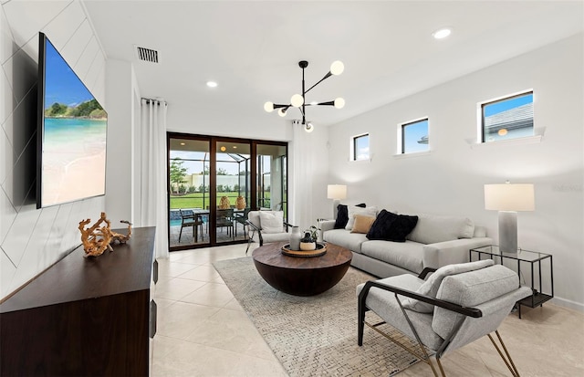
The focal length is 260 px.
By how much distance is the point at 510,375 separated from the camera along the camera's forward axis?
1707mm

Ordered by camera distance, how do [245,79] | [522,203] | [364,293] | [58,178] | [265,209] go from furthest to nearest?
[265,209] → [245,79] → [522,203] → [364,293] → [58,178]

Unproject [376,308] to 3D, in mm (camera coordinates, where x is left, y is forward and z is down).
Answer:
(-636, 1978, 907)

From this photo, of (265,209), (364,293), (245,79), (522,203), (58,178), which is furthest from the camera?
(265,209)

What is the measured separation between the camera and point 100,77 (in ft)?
9.03

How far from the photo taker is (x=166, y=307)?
2707mm

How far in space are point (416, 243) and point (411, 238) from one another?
151 millimetres

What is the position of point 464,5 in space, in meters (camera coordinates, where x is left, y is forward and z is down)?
(-1.42, 2.17, -1.51)

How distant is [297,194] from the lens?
5949 millimetres

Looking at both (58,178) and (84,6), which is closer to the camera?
(58,178)

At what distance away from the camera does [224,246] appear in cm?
537

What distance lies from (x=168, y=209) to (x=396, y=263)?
4.08 meters

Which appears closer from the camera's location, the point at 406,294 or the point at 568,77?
the point at 406,294

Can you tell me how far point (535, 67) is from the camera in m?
2.87

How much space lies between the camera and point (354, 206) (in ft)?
15.9

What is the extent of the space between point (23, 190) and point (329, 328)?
2.27 metres

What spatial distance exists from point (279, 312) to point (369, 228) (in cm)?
215

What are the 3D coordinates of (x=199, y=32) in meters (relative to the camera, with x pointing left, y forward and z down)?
(0.89, 2.53, -1.50)

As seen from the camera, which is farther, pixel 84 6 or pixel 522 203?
pixel 522 203

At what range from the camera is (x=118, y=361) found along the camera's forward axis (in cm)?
111

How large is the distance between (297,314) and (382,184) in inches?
121

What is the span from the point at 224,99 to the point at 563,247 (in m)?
4.80

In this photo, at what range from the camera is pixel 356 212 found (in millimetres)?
4625
